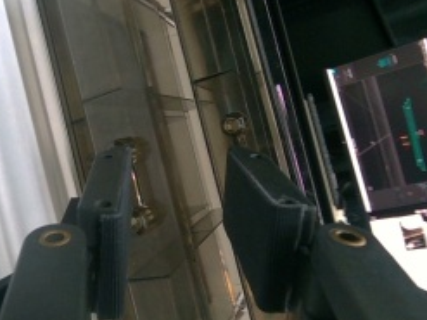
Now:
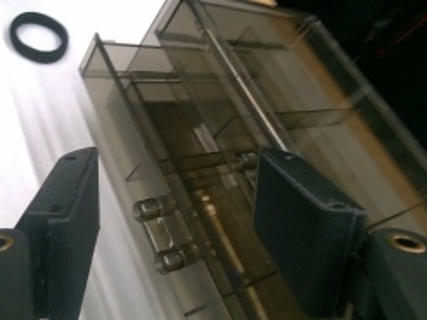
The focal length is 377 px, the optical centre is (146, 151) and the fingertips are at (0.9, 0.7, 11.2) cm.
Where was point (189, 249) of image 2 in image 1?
[156, 208]
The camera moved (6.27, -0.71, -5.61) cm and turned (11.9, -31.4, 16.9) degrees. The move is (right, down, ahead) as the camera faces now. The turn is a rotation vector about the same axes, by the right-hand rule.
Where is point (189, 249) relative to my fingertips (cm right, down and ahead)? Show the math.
Same point in image 1: (156, 208)
Lens distortion: small
With the camera's turn undone = (156, 208) rotated by (-11.9, 31.4, -16.9) degrees = (433, 271)
Disparity in x = 433 - 189 = 244 px
Pixels from centre = 433 - 146 = 287 px
Depth = (focal length * move right - pixels from centre * move ahead) / disparity = (377 * 6.27 - 287 * (-5.61)) / 244 = (2363.79 - (-1610.07)) / 244 = 3973.86 / 244 = 16.3 cm
Right of the camera = (x - centre x) * depth / focal length = (189 - 146) * 16.3 / 377 = 1.9 cm
Down from the camera = (y - centre y) * depth / focal length = (249 - 151) * 16.3 / 377 = 4.2 cm
From the fingertips = (right, down, depth) - fingertips = (1.9, 4.2, 16.3) - (0.9, 0.7, 11.2) = (1.0, 3.5, 5.1) cm
Would the fingertips close on that exact spot? no
